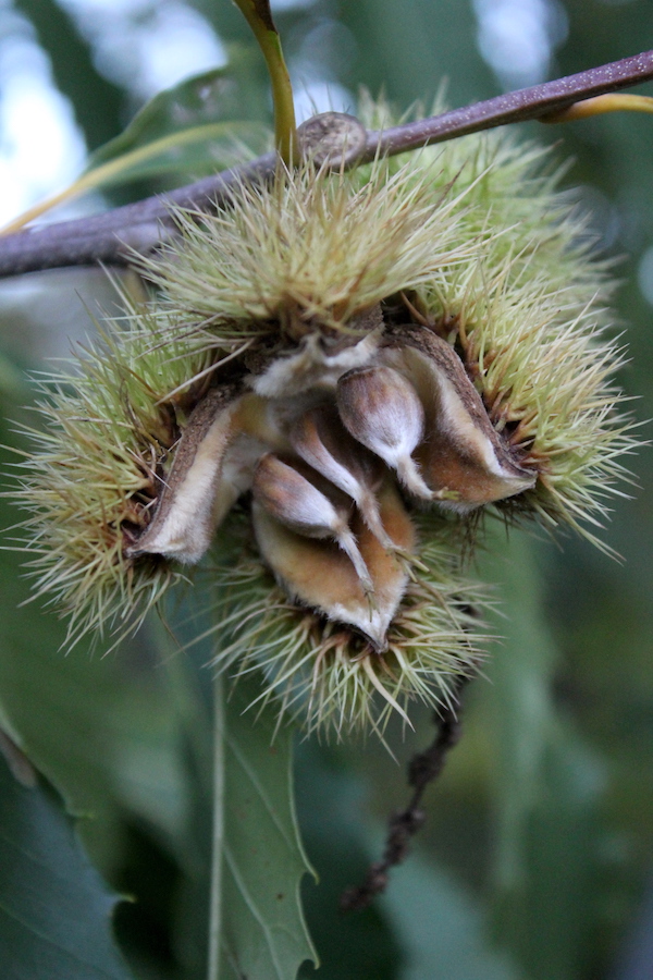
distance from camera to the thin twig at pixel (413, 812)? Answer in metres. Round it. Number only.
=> 0.20
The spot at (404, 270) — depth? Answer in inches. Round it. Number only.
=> 6
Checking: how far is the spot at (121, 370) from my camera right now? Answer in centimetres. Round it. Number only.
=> 17
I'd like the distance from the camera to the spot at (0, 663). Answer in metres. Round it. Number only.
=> 0.21
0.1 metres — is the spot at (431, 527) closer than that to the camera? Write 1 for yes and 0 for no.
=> 0
